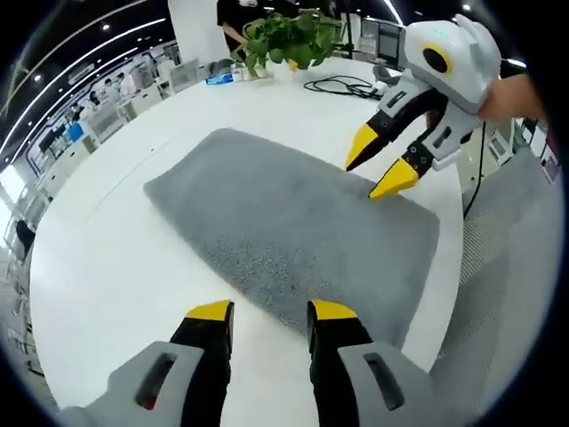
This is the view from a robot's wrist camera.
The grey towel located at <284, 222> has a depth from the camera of 20.1 cm.
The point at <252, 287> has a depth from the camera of 16.3 cm.
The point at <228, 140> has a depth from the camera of 32.0 cm.
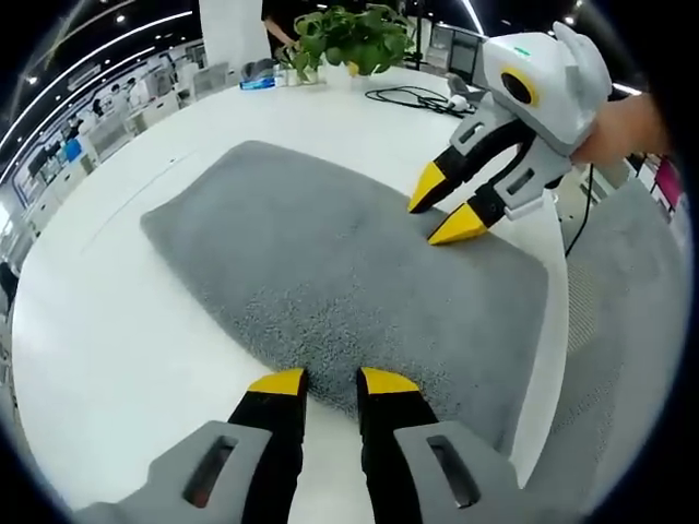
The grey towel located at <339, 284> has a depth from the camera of 15.1 cm.
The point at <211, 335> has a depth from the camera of 13.7 cm.
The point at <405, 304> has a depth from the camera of 14.4 cm.
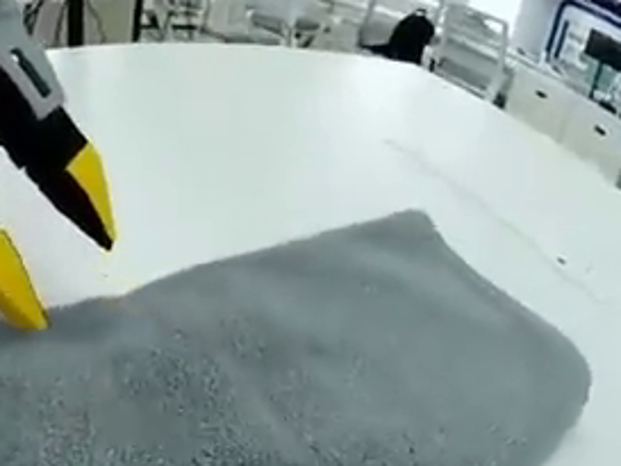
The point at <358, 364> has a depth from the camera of 24.3 cm.
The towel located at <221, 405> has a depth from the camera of 19.8 cm.
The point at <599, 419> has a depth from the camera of 26.2 cm.
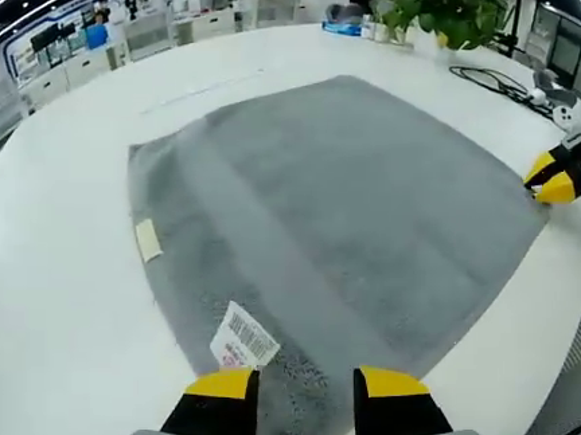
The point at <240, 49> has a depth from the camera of 68.3 cm.
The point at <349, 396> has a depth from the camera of 12.8 cm.
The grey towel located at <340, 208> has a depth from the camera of 22.7 cm.
